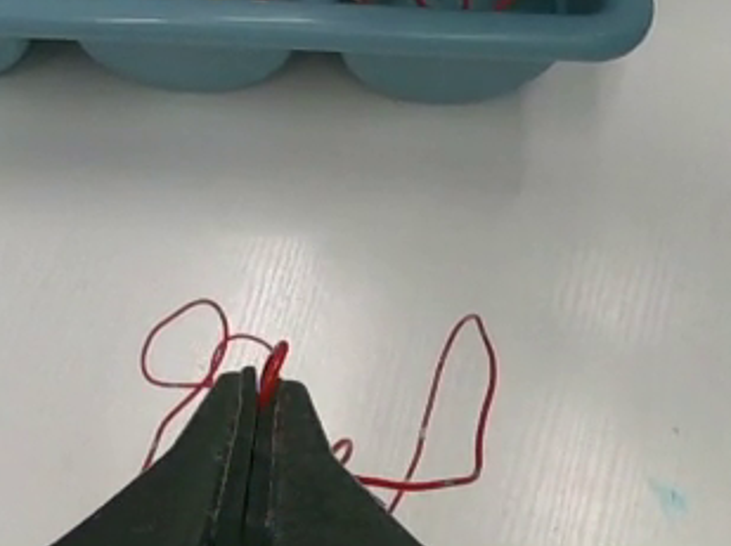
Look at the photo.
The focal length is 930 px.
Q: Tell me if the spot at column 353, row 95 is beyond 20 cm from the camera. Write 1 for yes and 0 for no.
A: 1
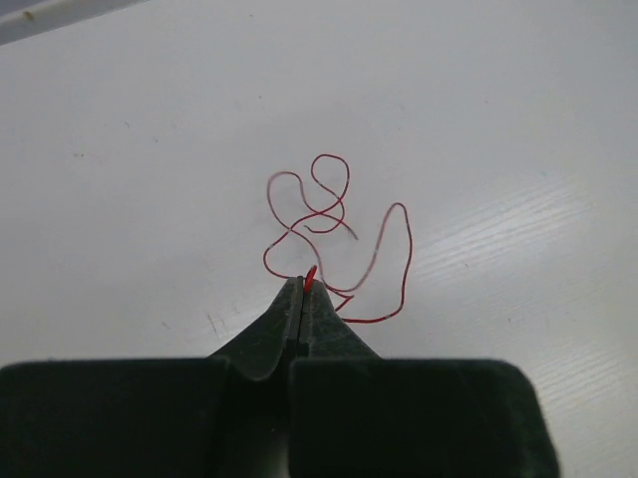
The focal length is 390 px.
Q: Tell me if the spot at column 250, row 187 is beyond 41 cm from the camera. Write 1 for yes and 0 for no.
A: 0
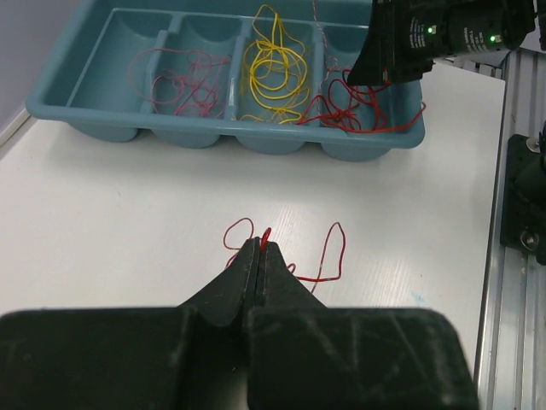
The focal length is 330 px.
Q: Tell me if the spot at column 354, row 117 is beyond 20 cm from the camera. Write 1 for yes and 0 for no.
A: 1
